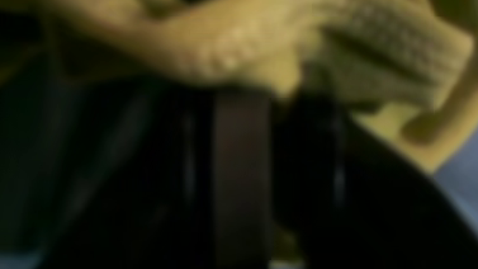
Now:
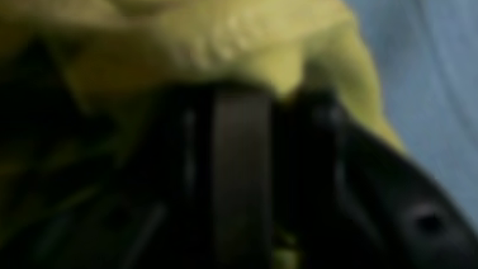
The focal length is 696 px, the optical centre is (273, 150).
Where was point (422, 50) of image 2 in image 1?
out of view
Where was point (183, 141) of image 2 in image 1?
on the gripper
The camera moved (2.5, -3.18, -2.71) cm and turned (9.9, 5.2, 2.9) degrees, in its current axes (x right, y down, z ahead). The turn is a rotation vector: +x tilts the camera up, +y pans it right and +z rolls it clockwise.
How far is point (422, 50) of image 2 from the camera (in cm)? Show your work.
Match in image 1: out of view, so can't triangulate
Depth ≈ 27.6 cm
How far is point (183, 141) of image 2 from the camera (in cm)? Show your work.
Match in image 1: it moves with the camera, so can't triangulate
Depth ≈ 9.4 cm
